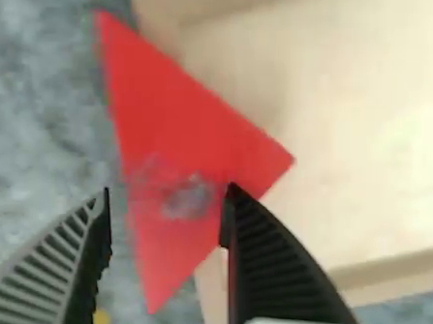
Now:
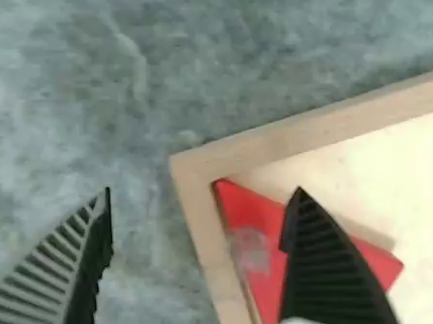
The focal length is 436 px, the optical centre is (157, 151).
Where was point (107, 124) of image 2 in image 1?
out of view
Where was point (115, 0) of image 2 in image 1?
out of view
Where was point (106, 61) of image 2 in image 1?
out of view
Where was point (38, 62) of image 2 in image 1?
out of view
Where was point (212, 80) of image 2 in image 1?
out of view
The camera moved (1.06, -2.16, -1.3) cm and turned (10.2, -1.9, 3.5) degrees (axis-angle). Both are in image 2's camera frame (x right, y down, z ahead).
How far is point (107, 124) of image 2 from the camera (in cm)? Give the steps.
Match in image 1: out of view, so can't triangulate
Depth by eye ≈ 14.0 cm
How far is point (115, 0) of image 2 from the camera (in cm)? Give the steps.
Match in image 1: out of view, so can't triangulate
Depth by eye ≈ 13.1 cm
